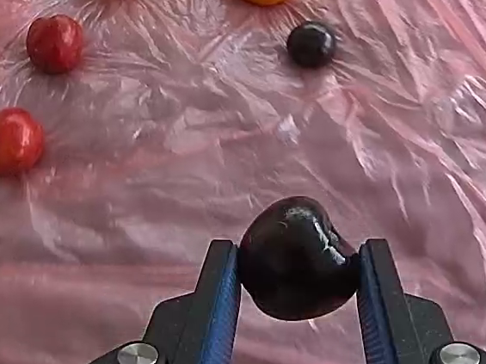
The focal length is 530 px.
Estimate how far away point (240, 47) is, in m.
0.29
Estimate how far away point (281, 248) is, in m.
0.11
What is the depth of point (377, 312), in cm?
9.4
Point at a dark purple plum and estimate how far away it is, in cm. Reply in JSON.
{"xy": [298, 260], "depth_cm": 11.1}
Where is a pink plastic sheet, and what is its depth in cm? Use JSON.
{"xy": [377, 141], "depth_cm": 26.0}
